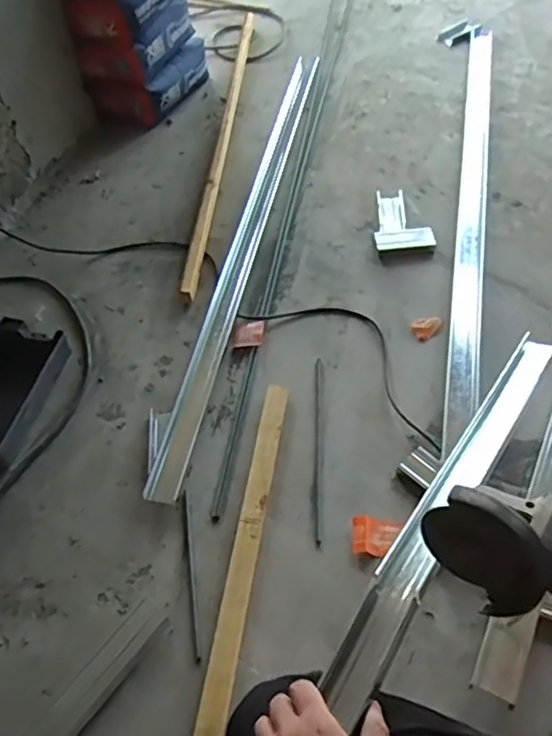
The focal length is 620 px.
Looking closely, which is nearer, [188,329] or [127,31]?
[188,329]

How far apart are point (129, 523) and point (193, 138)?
2.961 ft

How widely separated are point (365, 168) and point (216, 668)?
38.73 inches

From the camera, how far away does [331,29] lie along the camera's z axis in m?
1.612

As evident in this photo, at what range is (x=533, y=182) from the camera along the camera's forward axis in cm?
121.2

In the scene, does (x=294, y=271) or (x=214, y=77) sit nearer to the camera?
(x=294, y=271)

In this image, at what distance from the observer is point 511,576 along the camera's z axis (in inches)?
19.36

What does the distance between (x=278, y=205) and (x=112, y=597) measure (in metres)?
0.794

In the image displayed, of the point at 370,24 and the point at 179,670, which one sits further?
the point at 370,24

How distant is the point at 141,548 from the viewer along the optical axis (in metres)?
0.834

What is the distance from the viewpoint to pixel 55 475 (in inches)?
36.09

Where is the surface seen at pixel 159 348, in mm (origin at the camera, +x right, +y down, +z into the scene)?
(-195, -33, 1038)

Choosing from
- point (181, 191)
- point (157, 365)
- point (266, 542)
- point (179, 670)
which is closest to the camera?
point (179, 670)

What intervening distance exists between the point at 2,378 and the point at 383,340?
60.6 cm

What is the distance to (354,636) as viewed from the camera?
623mm

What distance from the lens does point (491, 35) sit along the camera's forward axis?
153.0 centimetres

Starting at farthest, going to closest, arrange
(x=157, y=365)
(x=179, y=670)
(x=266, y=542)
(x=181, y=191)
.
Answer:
(x=181, y=191) > (x=157, y=365) > (x=266, y=542) > (x=179, y=670)

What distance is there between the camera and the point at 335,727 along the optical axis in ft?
1.651

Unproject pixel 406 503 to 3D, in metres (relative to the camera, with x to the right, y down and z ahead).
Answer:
(0.182, 0.189, 0.862)

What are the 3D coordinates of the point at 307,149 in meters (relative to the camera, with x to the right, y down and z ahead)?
(0.068, -0.466, 1.321)

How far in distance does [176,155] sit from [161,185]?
101 millimetres

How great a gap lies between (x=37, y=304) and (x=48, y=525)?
1.379 ft

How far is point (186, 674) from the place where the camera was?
734mm
